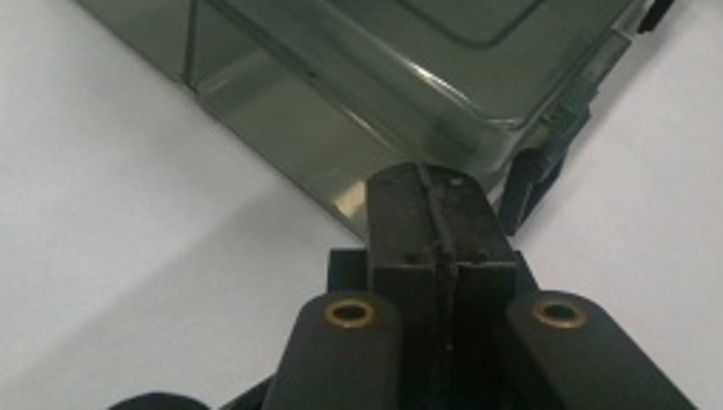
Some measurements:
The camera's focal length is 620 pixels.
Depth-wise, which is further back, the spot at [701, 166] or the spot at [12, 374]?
the spot at [701, 166]
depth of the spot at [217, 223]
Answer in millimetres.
approx. 128 millimetres
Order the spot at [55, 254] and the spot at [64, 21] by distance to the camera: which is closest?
the spot at [55, 254]
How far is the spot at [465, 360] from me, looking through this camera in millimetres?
approx. 78 millimetres
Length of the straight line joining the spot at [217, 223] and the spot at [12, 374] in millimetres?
approx. 46 millimetres
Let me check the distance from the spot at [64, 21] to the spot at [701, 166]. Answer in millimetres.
approx. 183 millimetres
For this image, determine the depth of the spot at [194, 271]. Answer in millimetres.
approx. 121 millimetres
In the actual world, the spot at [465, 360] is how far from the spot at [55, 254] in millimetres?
approx. 80 millimetres
